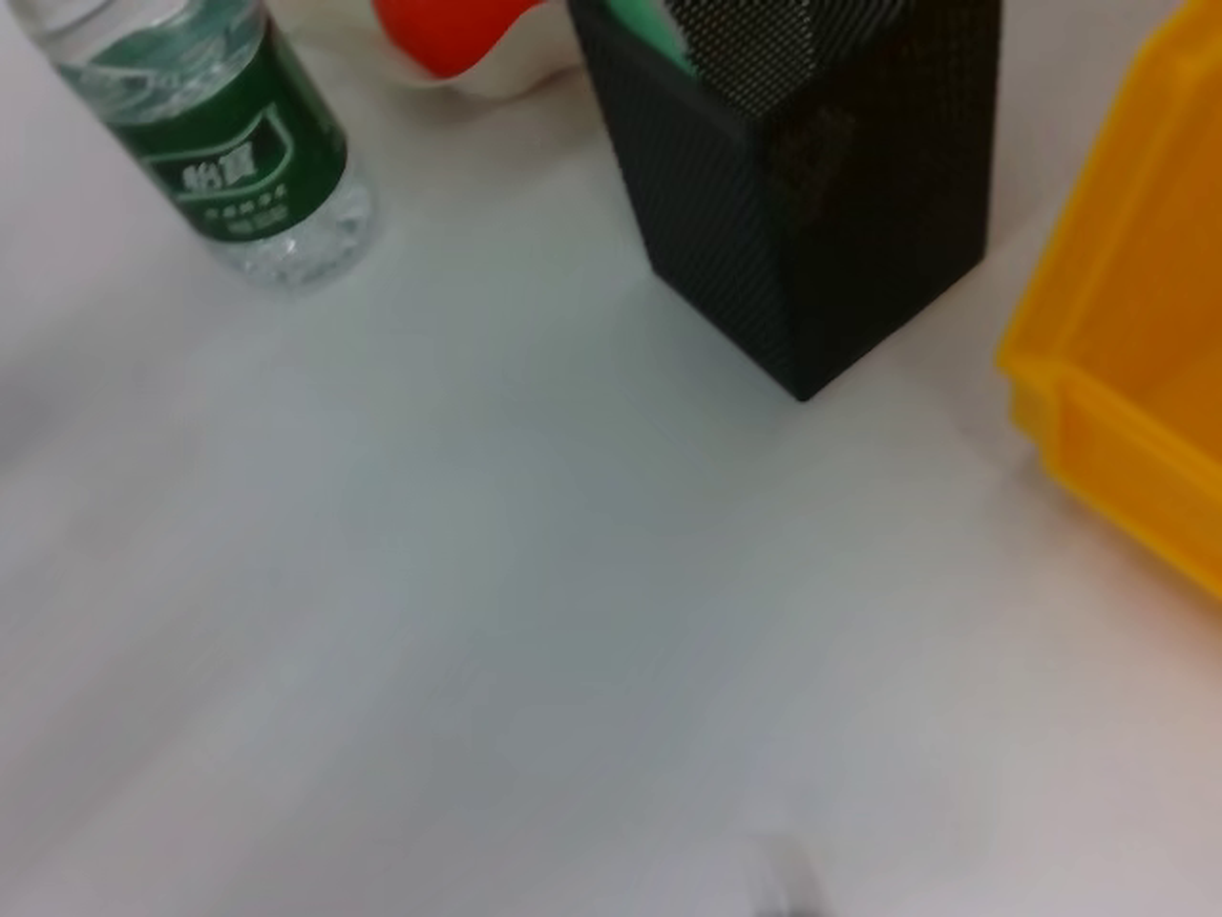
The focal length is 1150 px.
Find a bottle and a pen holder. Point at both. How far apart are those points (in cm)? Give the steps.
Bottle: at (220, 146), depth ≈ 33.2 cm
Pen holder: at (821, 190), depth ≈ 26.1 cm
Difference in the image plane ≈ 16.2 cm
Depth difference = 33.2 − 26.1 = 7.1 cm
Total distance = √(difference in the image plane² + depth difference²) = √(16.2² + 7.1²) = 17.7 cm
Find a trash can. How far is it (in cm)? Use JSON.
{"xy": [1137, 421], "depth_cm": 23.6}
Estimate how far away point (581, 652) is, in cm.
30.6
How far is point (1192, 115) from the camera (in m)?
0.21
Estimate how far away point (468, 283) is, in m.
0.38
